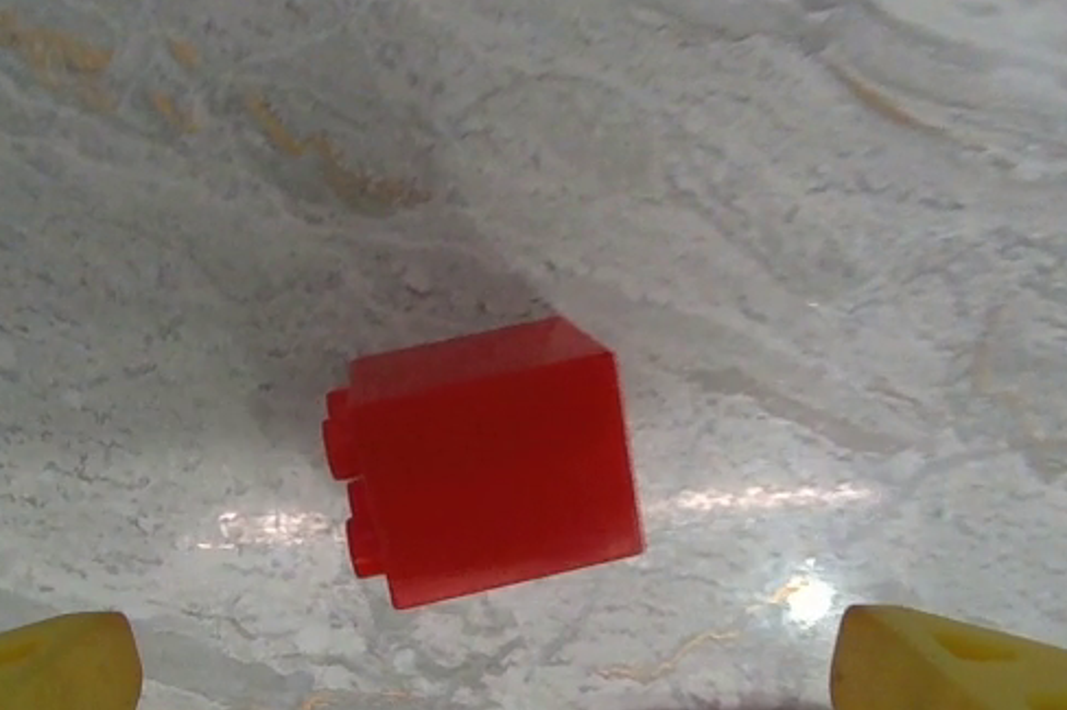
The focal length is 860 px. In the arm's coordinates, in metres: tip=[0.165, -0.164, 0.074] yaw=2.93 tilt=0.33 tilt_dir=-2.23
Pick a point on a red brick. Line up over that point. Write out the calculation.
Red brick: pixel (493, 457)
Going straight down, the gripper lands at: (449, 548)
Error right in the image: about 0.006 m
Error up in the image: about 0.014 m
Image right, in the arm's axes = (cos(yaw), sin(yaw)) = (cos(2.93), sin(2.93)) = (-0.978, 0.210)
Image up, in the arm's axes = (-sin(yaw), cos(yaw)) = (-0.210, -0.978)
Move = error right * image right + error up * image up = 0.006 * (-0.978, 0.210) + 0.014 * (-0.210, -0.978) = (-0.009, -0.012) m
Goal = tip + move = (0.165, -0.164) + (-0.009, -0.012) = (0.156, -0.176) m
Length of the move = sqrt((-0.009)^2 + (-0.012)^2) = 0.015 m
Lined up to begin with (within 0.02 m)? 0.015 < 0.02, so yes
